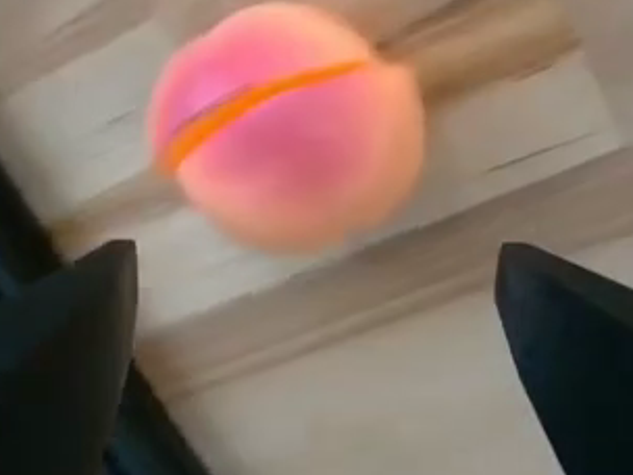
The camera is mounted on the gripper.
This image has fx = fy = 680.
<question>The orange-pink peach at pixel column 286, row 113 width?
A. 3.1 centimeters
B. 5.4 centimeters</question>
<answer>B</answer>
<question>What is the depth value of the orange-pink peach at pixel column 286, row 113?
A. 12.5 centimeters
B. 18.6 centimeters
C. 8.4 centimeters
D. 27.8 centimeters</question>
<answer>A</answer>
